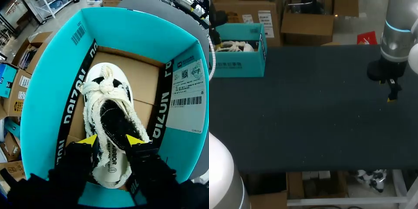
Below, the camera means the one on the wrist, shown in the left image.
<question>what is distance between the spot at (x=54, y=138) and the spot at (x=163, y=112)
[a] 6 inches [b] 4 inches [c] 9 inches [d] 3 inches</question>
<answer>c</answer>
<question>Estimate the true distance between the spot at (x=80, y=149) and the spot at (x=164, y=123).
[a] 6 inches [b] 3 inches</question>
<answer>a</answer>
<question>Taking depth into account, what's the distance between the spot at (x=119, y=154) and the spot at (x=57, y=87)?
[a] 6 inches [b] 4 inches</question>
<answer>a</answer>
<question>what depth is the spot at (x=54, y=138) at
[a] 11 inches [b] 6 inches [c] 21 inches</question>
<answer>b</answer>
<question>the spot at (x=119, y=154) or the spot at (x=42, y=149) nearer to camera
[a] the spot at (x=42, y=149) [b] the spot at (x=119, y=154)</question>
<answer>a</answer>
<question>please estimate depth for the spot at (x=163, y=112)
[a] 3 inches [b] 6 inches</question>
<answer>b</answer>
